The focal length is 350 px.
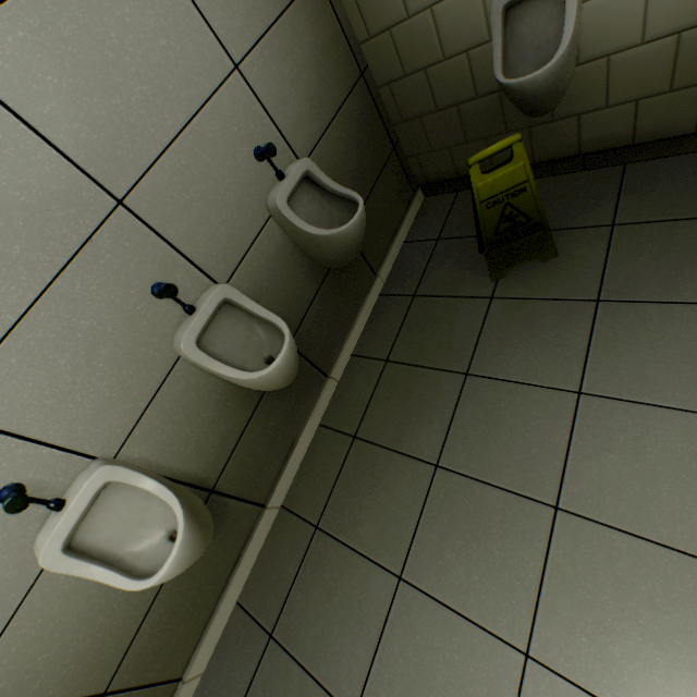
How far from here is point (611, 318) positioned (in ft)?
5.32

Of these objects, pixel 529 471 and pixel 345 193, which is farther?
pixel 345 193

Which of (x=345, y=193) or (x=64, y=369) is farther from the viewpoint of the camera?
(x=345, y=193)

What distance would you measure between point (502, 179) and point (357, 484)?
1677 mm

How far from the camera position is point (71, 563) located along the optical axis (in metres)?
1.16

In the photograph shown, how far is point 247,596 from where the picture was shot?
71.1 inches

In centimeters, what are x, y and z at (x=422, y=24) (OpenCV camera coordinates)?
(39, -173, 186)

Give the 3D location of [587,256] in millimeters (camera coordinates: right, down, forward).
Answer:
(1264, -487, 1843)

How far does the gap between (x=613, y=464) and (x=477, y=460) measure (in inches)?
19.8

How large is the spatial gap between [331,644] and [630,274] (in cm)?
218

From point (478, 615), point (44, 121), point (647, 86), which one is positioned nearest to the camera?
point (44, 121)

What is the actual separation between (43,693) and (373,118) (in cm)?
313

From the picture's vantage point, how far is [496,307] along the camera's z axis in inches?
77.1

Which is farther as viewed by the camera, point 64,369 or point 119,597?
point 119,597

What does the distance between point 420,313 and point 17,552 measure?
2.07m

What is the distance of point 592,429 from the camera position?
143 centimetres

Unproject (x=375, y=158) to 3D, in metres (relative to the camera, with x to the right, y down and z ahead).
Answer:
(0.18, -1.26, 2.31)

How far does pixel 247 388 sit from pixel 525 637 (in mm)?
1480

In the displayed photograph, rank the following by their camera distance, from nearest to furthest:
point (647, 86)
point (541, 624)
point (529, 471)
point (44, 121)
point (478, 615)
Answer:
point (44, 121) → point (541, 624) → point (478, 615) → point (529, 471) → point (647, 86)

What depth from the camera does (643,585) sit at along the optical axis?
1.14 meters

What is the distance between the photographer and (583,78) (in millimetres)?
1782

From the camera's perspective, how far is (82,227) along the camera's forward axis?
116cm

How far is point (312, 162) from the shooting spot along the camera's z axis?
5.80 feet
